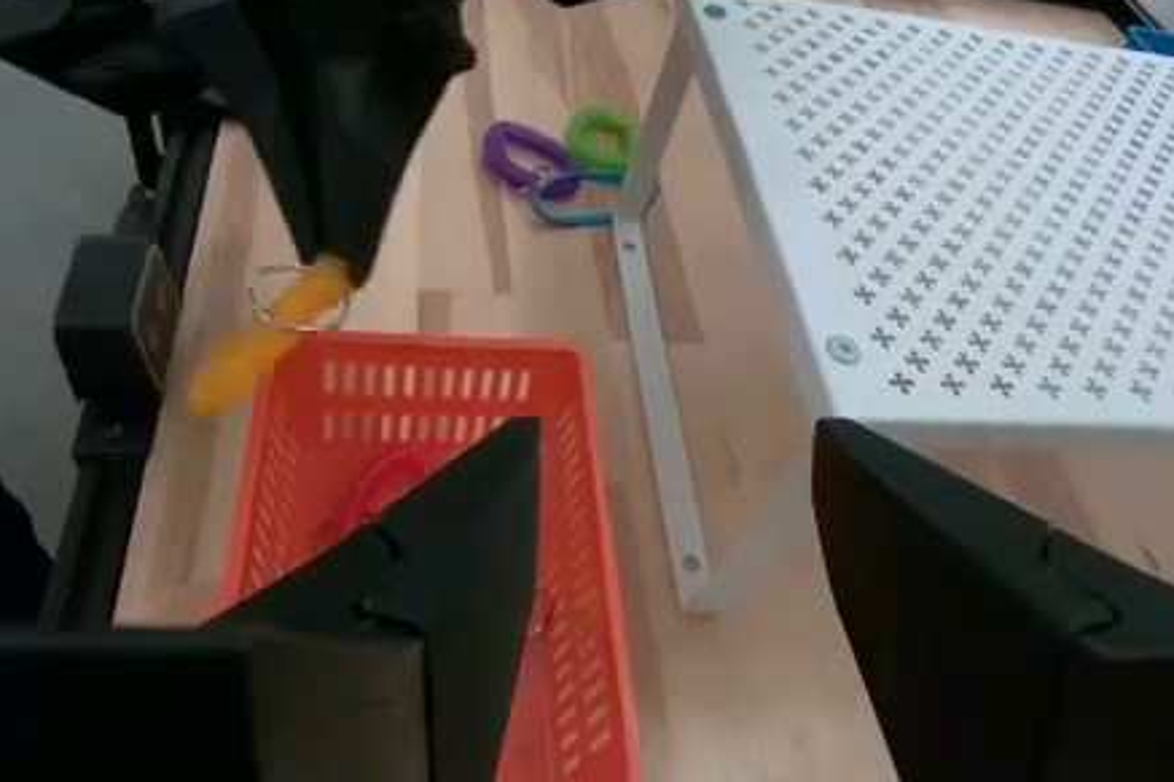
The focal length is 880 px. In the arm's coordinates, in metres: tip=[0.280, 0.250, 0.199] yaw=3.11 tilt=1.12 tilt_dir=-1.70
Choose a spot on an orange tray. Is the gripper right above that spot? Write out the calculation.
Orange tray: at (372, 401)
Going straight down, the gripper lands at: (571, 681)
Error right in the picture ≈ -0.060 m
Error up in the picture ≈ 0.133 m
Picture right, in the arm's axes = (cos(yaw), sin(yaw)) = (cos(3.11), sin(3.11)) = (-1.000, 0.032)
Picture up, in the arm's axes = (-sin(yaw), cos(yaw)) = (-0.032, -1.000)
Move = error right × picture right + error up × picture up = -0.060 × (-1.000, 0.032) + 0.133 × (-0.032, -1.000) = (0.056, -0.135) m
Goal = tip + move = (0.280, 0.250) + (0.056, -0.135) = (0.336, 0.115) m
Distance to move = √(0.056² + (-0.135)²) = 0.146 m
Lined up (within 0.02 m)? 0.146 ≥ 0.02, so no
